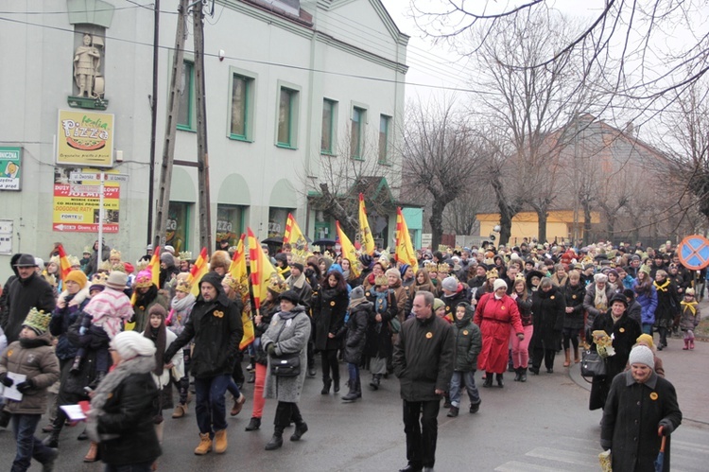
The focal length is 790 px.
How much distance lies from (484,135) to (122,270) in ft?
81.5

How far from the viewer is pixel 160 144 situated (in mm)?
22609

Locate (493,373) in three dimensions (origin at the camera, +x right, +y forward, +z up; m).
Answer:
(2.15, 12.20, -2.12)

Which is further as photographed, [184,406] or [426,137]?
[426,137]

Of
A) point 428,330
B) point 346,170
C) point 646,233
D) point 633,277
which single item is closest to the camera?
point 428,330

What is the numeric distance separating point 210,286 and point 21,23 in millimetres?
16089

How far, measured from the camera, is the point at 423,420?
742 cm

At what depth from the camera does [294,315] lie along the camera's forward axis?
840cm

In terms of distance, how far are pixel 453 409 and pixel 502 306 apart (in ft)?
7.82

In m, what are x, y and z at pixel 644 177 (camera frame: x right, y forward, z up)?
(15.61, 42.56, 3.16)

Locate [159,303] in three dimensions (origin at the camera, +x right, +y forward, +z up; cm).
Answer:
(-227, 917, -78)

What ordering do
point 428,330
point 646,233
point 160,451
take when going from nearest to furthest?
point 160,451
point 428,330
point 646,233

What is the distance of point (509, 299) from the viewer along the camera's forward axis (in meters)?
12.0

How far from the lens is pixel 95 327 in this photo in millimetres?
7746

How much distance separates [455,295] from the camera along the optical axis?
11672 millimetres

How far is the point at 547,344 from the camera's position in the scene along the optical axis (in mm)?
13344

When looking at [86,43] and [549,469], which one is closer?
[549,469]

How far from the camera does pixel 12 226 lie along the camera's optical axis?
68.5 feet

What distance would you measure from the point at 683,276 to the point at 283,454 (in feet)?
53.9

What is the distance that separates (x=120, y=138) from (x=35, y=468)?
1563 centimetres

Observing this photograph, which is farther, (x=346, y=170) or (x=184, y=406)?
(x=346, y=170)

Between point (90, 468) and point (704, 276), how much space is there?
2640 centimetres

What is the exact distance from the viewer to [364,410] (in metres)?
10.1
